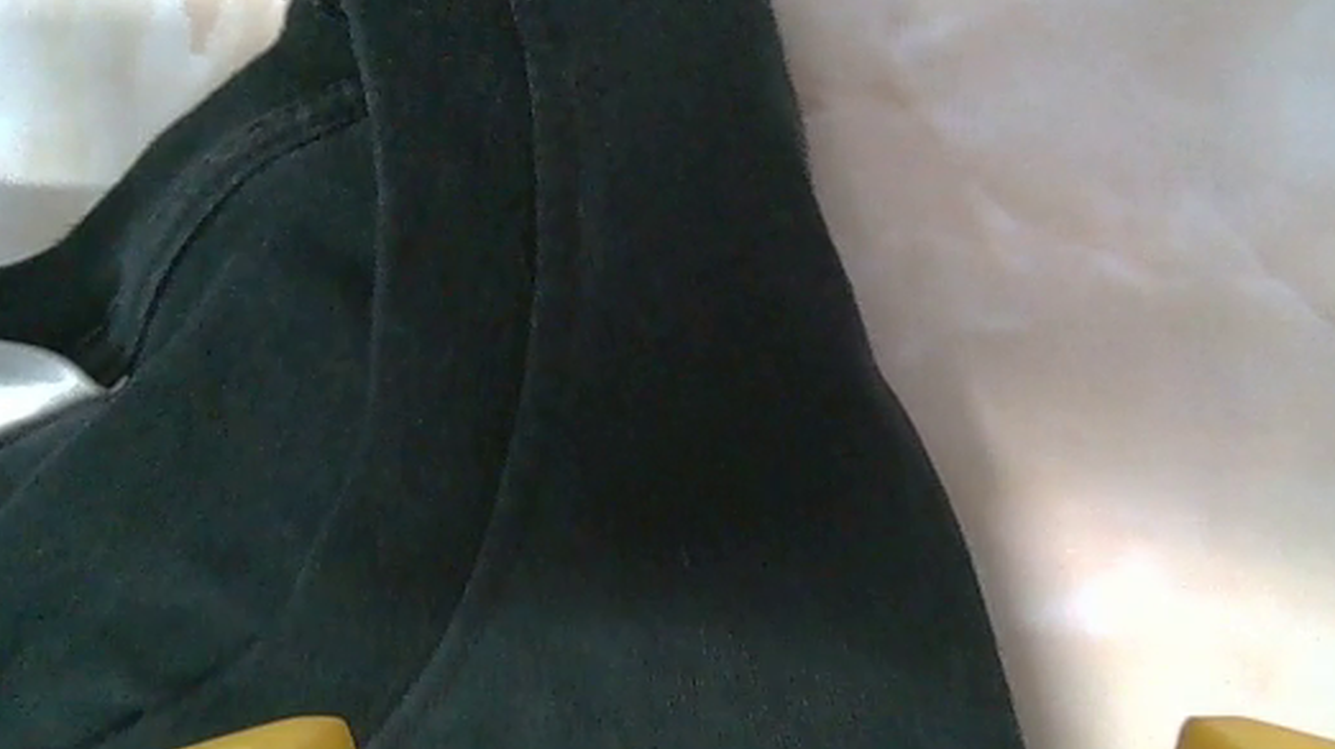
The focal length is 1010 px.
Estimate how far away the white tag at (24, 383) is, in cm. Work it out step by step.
Physical span ≈ 1.3 cm
Endpoints: (24, 346), (24, 428)
Span in pixels = 428 - 346 = 82 px
Depth = focal length * physical span / span in pixels = 1010 * 1.3 / 82 = 16.0 cm
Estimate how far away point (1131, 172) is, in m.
0.133
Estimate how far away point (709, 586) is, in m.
0.132
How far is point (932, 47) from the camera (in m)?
0.140
